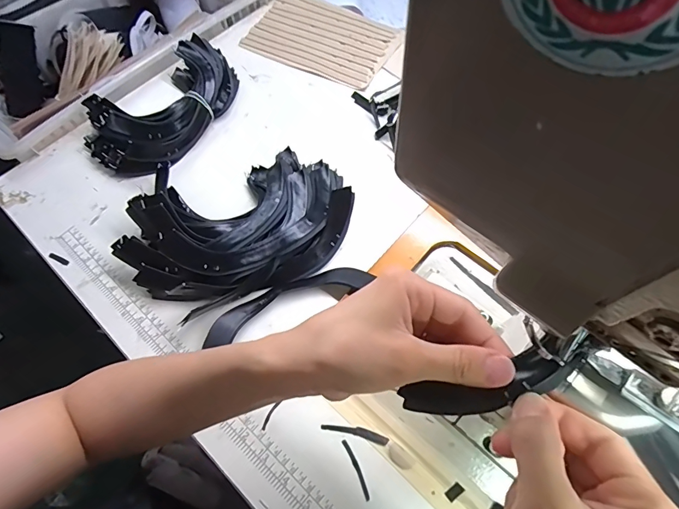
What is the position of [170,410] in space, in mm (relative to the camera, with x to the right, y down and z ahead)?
(-113, 105, 275)

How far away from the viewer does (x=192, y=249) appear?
0.40m

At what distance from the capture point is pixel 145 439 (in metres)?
0.29

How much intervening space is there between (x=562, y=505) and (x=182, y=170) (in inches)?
18.94

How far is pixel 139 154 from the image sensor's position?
46.8 cm

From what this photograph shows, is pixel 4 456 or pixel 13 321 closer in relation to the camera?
pixel 4 456

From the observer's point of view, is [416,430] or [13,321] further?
[13,321]

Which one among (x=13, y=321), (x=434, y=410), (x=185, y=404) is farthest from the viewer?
(x=13, y=321)

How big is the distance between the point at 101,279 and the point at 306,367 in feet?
1.06

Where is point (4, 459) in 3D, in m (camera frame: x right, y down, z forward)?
(-0.204, 0.125, 0.241)

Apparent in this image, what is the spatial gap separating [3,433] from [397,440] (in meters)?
0.29

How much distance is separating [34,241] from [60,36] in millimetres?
407

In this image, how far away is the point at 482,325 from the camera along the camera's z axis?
0.23 meters

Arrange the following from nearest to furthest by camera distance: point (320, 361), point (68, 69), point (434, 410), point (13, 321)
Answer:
1. point (320, 361)
2. point (434, 410)
3. point (68, 69)
4. point (13, 321)

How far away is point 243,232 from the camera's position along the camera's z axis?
1.345 feet

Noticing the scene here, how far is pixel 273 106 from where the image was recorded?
0.55 meters

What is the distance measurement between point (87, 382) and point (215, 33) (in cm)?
51.1

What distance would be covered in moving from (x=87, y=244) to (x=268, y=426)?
27.9cm

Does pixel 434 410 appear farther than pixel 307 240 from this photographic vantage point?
No

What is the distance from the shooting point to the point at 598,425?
20.7 centimetres

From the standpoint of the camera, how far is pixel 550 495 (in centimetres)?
17.9

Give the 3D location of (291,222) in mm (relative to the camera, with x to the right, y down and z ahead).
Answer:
(-49, -32, 424)

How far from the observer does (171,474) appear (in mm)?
502
